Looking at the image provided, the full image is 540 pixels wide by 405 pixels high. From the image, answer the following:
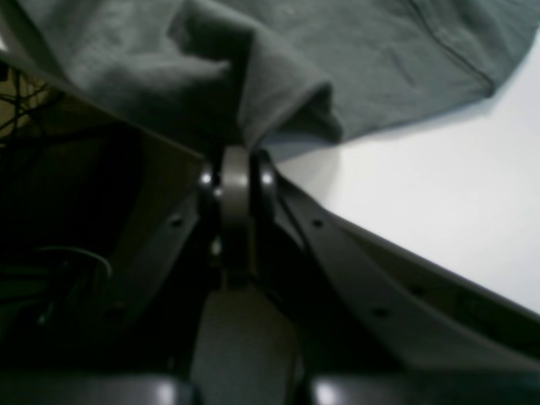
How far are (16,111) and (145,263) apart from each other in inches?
38.70

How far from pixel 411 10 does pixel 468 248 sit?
12.0 cm

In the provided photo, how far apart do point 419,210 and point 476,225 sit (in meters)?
0.034

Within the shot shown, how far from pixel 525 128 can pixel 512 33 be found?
0.175 ft

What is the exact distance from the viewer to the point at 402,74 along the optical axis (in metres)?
0.165

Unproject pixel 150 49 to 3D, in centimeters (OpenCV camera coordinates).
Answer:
(-4.6, -5.9, 12.5)

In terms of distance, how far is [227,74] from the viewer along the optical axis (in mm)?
120

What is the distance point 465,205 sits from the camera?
0.173 meters

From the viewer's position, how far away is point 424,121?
174 millimetres

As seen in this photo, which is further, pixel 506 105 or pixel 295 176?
pixel 506 105

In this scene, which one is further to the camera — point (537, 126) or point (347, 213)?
point (537, 126)

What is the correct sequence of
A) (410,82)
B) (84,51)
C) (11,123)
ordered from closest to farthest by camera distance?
(84,51) < (410,82) < (11,123)

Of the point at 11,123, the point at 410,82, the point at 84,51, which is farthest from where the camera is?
the point at 11,123

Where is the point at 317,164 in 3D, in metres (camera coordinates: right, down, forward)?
(0.020, -0.016, 0.147)

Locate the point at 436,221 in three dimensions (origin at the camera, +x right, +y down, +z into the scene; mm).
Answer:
(78, 9, 164)

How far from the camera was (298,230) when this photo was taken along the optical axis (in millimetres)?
82

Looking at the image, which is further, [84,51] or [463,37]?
[463,37]

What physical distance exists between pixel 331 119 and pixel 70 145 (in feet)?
2.911

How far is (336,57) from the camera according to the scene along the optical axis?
0.507 feet

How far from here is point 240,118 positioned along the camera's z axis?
0.390ft

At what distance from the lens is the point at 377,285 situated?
0.065 meters

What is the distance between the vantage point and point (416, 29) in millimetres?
171
